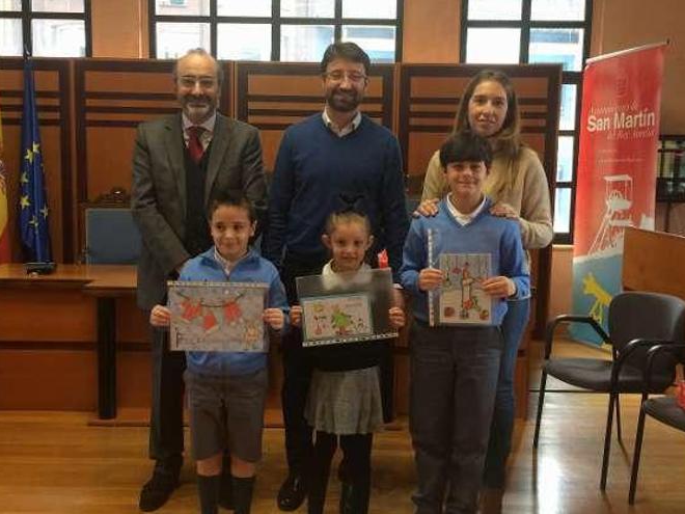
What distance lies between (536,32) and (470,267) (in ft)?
17.7

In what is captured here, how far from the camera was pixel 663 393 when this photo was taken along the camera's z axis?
10.8 ft

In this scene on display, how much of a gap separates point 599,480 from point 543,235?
133 centimetres

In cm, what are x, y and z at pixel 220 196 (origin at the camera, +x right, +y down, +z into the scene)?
(-41, -20, 239)

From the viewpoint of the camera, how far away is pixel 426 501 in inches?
97.0

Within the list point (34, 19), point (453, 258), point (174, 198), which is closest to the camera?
point (453, 258)

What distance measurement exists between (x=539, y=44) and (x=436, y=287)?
214 inches

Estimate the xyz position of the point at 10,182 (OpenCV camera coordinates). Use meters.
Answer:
(-2.80, -0.63, 6.02)

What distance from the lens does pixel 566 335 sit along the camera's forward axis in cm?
645

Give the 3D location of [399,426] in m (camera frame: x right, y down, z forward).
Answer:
(0.30, 0.90, 3.85)

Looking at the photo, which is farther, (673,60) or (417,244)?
(673,60)

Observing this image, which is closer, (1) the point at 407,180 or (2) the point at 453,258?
(2) the point at 453,258

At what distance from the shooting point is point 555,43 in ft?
23.0

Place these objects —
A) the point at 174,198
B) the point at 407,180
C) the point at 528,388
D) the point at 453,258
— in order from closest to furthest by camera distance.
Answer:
the point at 453,258 → the point at 174,198 → the point at 528,388 → the point at 407,180

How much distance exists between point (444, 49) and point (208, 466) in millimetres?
5377

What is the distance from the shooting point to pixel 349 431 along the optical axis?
246cm

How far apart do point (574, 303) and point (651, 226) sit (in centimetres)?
107

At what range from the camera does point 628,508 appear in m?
2.97

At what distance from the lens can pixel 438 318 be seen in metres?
2.34

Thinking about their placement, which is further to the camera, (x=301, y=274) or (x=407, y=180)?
(x=407, y=180)

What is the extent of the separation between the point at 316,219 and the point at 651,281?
278 cm

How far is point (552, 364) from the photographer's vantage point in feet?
11.4

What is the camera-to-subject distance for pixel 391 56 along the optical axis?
6989 mm
